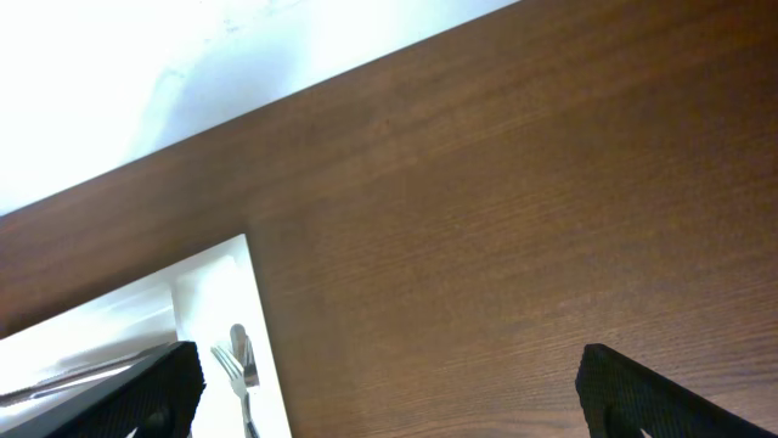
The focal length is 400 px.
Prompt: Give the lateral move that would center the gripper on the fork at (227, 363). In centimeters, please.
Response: Left 16.6 cm

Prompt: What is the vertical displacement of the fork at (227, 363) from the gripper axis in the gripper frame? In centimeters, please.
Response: Down 23.7 cm

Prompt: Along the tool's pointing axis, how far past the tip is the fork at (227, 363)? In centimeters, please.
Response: Approx. 23.6 cm

